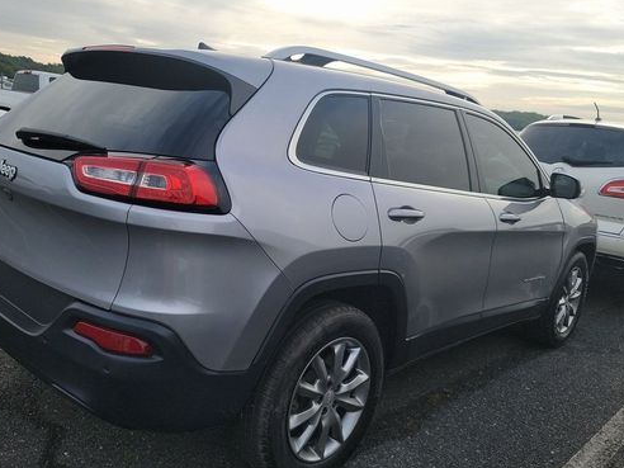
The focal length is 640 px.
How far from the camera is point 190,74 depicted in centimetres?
240

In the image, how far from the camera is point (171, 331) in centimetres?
210

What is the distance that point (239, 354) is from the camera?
226cm

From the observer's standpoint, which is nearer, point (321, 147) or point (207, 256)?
point (207, 256)

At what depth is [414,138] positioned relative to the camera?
10.2 feet

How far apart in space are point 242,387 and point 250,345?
0.54ft

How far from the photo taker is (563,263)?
4.49 m

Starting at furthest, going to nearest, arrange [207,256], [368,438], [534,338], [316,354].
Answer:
[534,338], [368,438], [316,354], [207,256]

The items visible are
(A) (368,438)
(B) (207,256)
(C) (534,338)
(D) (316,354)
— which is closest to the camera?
(B) (207,256)

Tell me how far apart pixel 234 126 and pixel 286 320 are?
0.73 meters

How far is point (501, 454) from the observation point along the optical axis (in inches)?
124

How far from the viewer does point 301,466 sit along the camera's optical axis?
2.61 m

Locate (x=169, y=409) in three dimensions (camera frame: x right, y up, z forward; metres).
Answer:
(-0.50, -0.61, 2.21)

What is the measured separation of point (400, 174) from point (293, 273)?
861 mm

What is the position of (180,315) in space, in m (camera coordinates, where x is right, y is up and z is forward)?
(-0.43, -0.27, 2.11)

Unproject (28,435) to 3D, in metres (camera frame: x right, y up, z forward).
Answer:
(-1.26, -0.90, 2.80)

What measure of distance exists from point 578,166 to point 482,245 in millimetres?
2897

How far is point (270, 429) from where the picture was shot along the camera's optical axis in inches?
96.1

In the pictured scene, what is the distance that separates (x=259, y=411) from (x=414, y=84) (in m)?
1.87

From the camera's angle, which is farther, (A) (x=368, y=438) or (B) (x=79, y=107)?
(A) (x=368, y=438)

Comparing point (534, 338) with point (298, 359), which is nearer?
point (298, 359)

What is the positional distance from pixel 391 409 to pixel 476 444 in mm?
475

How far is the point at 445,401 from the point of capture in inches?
143
